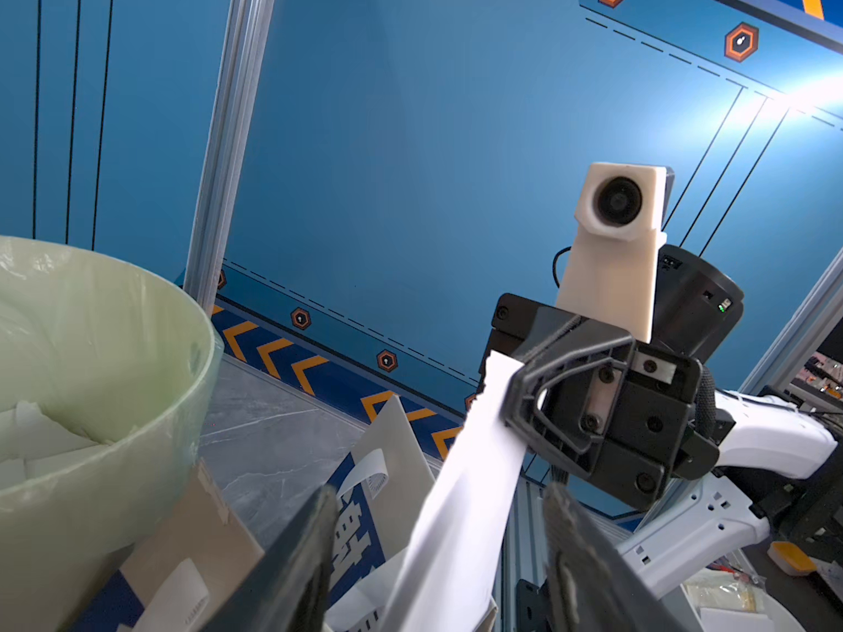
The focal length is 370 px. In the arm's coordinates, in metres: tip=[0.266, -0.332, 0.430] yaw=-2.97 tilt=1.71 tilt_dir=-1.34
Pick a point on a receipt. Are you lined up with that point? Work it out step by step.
Receipt: at (469, 486)
Going straight down, the gripper lands at: (422, 548)
Gap right in the picture ≈ 0.012 m
Gap up in the picture ≈ 0.017 m
Picture right, in the arm's axes = (cos(yaw), sin(yaw)) = (cos(-2.97), sin(-2.97)) = (-0.985, -0.171)
Picture up, in the arm's axes = (-sin(yaw), cos(yaw)) = (0.171, -0.985)
Move = gap right × picture right + gap up × picture up = 0.012 × (-0.985, -0.171) + 0.017 × (0.171, -0.985) = (-0.009, -0.019) m
Target = tip + move = (0.266, -0.332) + (-0.009, -0.019) = (0.257, -0.351) m
Length of the move = √((-0.009)² + (-0.019)²) = 0.021 m
Lined up (within 0.02 m)? 0.021 ≥ 0.02, so no
